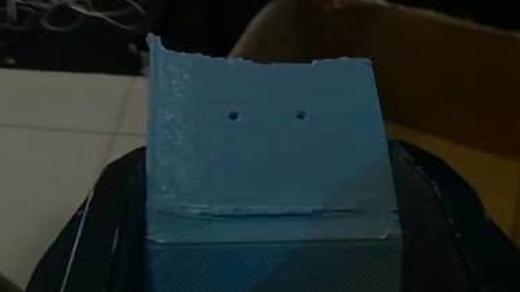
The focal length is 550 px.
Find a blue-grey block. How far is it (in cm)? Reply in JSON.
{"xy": [274, 245], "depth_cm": 8.2}
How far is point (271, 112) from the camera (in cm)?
9.4
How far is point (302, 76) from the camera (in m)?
0.10
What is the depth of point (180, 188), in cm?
8.3
